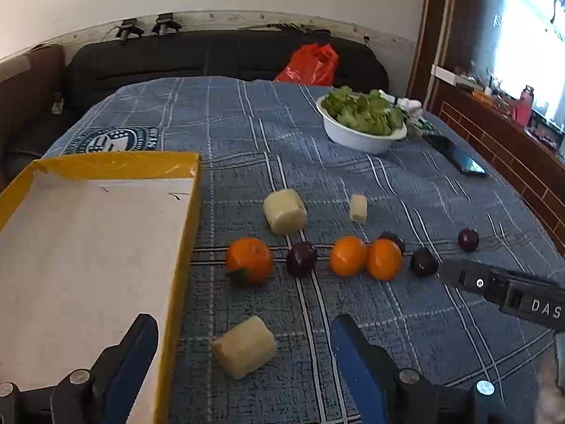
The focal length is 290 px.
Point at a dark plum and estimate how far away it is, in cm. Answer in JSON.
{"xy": [302, 258], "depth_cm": 22.7}
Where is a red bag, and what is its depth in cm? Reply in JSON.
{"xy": [309, 63], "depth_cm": 98.9}
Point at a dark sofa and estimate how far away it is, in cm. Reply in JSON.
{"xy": [227, 53], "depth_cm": 126.7}
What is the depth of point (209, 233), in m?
0.27
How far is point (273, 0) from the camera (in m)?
1.23
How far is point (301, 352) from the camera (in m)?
0.19
